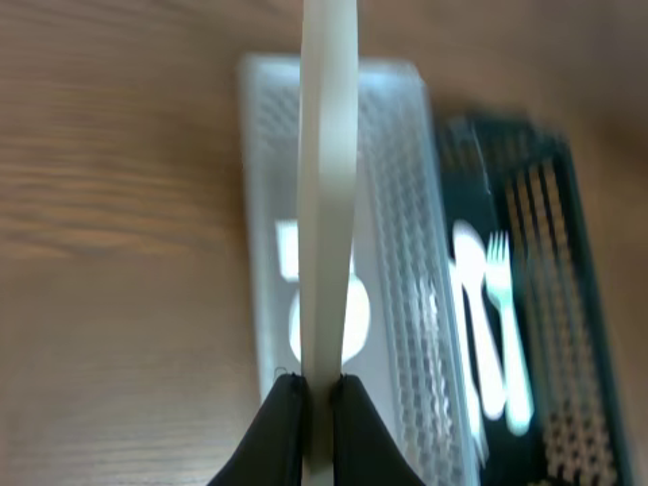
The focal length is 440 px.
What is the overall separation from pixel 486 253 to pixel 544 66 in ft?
0.761

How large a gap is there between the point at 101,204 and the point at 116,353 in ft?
0.365

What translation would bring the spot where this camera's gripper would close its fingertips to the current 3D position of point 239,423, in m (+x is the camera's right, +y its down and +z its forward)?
(-0.059, 0.099, 0.227)

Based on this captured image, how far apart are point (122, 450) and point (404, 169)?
0.297 m

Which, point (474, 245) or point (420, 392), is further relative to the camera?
point (474, 245)

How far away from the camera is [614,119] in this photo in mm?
481

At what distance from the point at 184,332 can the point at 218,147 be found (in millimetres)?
151

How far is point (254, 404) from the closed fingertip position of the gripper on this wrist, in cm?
25.3

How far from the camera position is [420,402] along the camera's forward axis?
0.351 meters

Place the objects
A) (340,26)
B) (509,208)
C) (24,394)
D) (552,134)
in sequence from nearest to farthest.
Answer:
1. (340,26)
2. (24,394)
3. (552,134)
4. (509,208)

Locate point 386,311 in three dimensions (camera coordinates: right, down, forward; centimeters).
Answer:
(5.1, 5.6, 36.2)

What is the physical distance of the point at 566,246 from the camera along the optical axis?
33.5 cm

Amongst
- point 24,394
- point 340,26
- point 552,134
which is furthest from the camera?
point 552,134

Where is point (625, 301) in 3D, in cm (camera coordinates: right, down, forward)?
(29.7, 5.8, 43.5)

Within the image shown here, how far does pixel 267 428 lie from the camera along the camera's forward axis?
6.7 centimetres

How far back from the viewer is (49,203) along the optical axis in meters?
0.318

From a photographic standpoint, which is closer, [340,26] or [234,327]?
[340,26]

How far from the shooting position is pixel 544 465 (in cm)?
35.1

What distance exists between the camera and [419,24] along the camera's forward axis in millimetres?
439

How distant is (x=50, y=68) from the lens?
1.107 feet

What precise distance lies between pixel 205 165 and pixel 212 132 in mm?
29

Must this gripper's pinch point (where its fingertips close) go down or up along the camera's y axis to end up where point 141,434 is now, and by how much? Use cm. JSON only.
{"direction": "down", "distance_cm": 10.0}

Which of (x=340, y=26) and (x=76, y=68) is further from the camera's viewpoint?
(x=76, y=68)

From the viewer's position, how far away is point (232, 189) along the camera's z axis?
35.6cm

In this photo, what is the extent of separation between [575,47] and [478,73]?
13.7cm

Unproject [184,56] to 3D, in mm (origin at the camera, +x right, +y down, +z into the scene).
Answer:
(-119, -159, 368)

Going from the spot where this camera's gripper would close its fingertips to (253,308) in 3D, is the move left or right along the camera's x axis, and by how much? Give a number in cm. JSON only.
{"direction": "left", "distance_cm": 5.2}
